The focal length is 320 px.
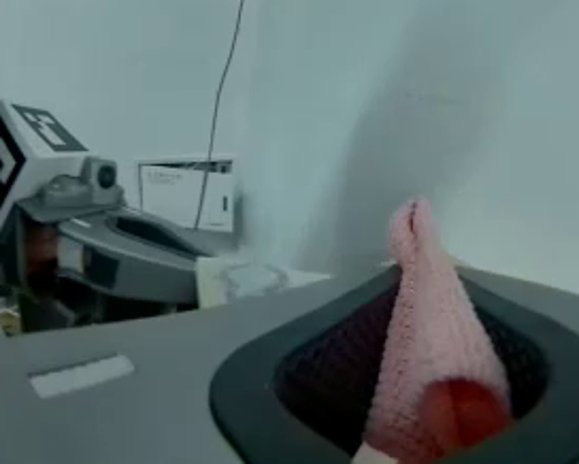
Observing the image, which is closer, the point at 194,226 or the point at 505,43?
the point at 505,43

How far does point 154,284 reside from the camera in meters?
0.21

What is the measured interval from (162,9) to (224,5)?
18.6cm

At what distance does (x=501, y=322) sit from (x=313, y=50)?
0.83 meters

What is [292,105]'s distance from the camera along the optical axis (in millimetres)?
885

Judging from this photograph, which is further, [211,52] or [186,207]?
[186,207]

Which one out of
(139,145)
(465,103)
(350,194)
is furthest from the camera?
(139,145)

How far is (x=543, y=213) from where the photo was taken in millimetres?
335

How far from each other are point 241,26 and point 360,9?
0.50 metres

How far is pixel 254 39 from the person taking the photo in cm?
94.9

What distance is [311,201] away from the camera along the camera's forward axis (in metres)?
0.87

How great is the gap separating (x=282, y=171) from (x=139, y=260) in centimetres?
83.2

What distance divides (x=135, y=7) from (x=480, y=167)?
0.99 meters

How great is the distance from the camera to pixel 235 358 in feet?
0.22

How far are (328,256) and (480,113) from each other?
545mm

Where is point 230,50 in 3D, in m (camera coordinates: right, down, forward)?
(-0.218, -0.545, 0.948)

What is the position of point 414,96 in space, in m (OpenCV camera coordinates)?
(0.205, -0.226, 0.490)

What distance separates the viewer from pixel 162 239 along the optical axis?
0.26m

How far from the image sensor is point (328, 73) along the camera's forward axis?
2.316ft

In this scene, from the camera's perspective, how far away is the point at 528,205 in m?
0.35

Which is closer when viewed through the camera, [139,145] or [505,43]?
[505,43]

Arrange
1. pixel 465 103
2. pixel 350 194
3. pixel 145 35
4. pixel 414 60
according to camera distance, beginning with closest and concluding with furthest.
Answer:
pixel 465 103, pixel 414 60, pixel 350 194, pixel 145 35

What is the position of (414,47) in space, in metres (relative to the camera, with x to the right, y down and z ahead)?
(0.200, -0.312, 0.462)
